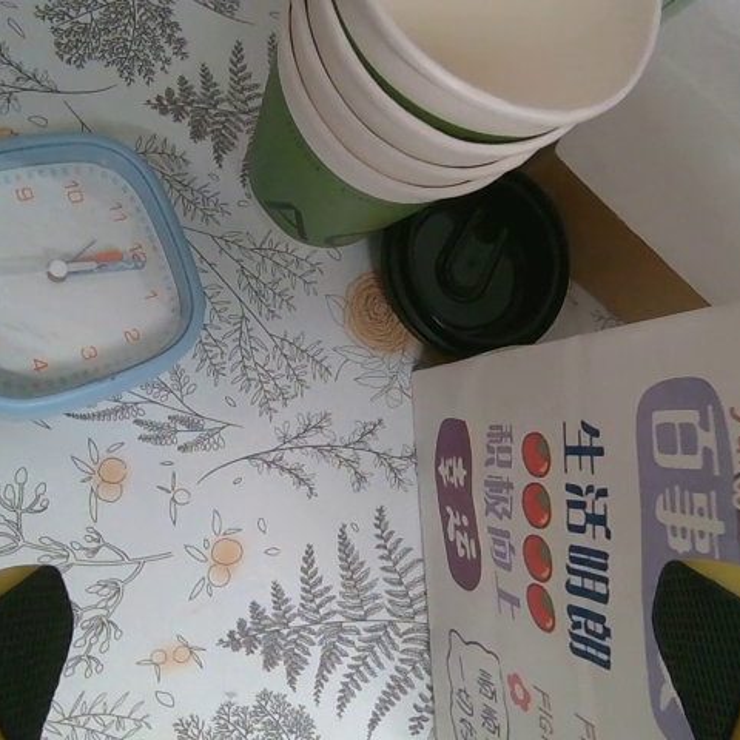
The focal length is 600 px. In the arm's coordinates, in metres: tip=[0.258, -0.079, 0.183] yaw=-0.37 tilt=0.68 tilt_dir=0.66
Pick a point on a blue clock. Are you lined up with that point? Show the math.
Blue clock: at (43, 278)
Spot straight below the gripper: (200, 500)
Offset right in the image ≈ -0.060 m
Offset up in the image ≈ 0.081 m
Image right, in the arm's axes = (cos(yaw), sin(yaw)) = (cos(-0.37), sin(-0.37)) = (0.932, -0.362)
Image up, in the arm's axes = (-sin(yaw), cos(yaw)) = (0.362, 0.932)
Move = offset right * image right + offset up * image up = -0.060 * (0.932, -0.362) + 0.081 * (0.362, 0.932) = (-0.027, 0.097) m
Goal = tip + move = (0.258, -0.079) + (-0.027, 0.097) = (0.231, 0.018) m
Length of the move = sqrt((-0.027)^2 + 0.097^2) = 0.101 m
Lined up (within 0.02 m)? 0.101 >= 0.02, so no
